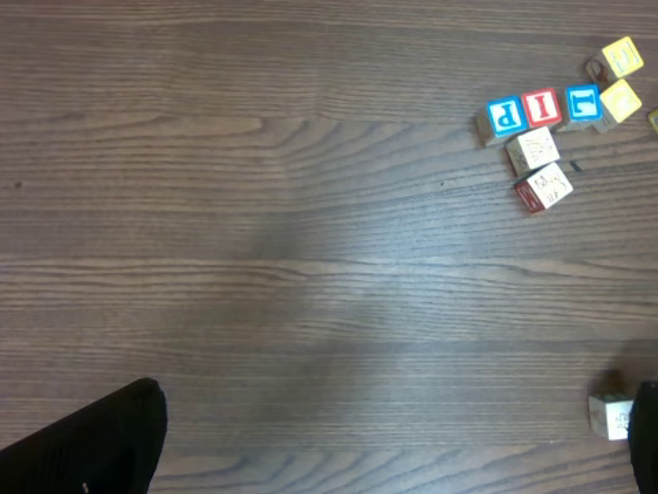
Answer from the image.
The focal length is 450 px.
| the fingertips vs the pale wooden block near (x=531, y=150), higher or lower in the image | lower |
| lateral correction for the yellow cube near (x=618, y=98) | right |
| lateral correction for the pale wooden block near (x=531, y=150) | right |
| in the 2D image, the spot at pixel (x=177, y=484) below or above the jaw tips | below |
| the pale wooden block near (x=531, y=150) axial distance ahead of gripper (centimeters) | 30 |
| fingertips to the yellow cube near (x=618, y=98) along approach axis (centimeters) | 34 |
